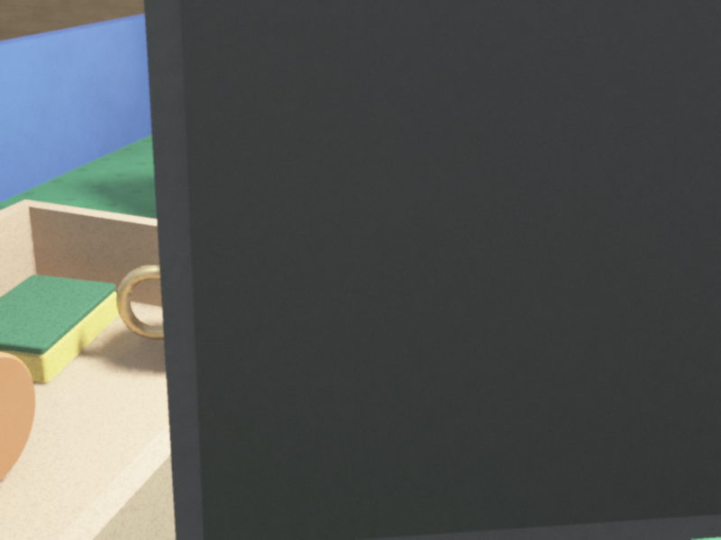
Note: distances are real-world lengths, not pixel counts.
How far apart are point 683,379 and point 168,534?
0.26 metres

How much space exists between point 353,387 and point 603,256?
8.6 centimetres

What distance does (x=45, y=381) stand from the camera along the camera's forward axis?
1.948 feet

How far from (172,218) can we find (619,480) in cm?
17.6

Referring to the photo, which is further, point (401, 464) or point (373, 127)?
point (401, 464)

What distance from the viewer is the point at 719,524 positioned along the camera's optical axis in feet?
1.02

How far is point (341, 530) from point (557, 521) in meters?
0.08

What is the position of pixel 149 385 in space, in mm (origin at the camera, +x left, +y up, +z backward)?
(147, -81, -599)

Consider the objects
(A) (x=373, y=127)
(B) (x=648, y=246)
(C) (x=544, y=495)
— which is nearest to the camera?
(A) (x=373, y=127)

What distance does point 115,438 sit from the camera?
53.9 centimetres

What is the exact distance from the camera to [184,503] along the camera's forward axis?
0.903 feet

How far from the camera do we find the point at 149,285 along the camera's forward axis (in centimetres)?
71.3

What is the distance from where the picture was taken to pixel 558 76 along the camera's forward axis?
0.780ft

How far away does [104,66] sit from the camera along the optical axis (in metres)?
1.20

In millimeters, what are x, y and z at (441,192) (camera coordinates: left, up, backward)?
(-23, 22, -246)

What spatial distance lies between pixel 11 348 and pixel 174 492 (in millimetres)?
363

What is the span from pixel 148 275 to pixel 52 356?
86 millimetres

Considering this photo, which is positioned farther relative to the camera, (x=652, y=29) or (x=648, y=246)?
(x=648, y=246)

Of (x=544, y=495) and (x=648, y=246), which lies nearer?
(x=648, y=246)

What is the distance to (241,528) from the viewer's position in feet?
0.92

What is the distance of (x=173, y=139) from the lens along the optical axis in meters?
0.23

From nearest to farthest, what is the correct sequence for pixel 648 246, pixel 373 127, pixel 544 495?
pixel 373 127, pixel 648 246, pixel 544 495

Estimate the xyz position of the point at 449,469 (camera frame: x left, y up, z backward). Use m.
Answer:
(-0.029, -0.066, -0.284)
